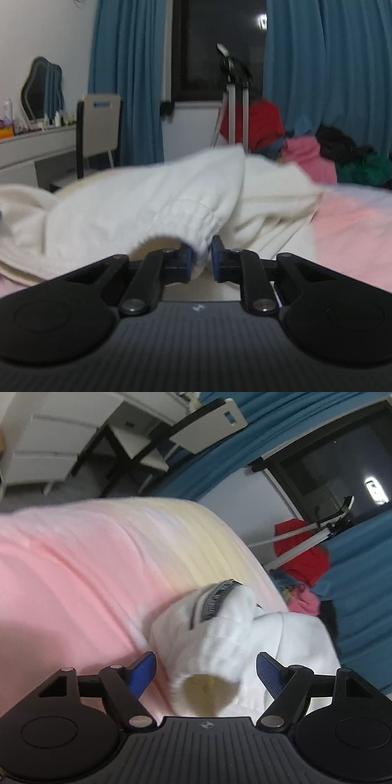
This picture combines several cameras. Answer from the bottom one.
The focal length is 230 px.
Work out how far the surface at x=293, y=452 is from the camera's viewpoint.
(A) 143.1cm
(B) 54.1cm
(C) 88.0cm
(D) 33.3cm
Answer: A
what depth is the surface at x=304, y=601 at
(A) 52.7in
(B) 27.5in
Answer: A
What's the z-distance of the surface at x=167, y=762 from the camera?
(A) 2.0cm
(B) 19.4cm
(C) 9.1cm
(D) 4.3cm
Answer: D
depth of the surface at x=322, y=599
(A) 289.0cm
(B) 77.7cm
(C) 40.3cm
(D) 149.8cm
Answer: D
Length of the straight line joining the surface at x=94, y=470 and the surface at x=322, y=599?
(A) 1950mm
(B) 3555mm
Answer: A
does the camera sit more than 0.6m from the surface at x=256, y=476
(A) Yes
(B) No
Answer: A
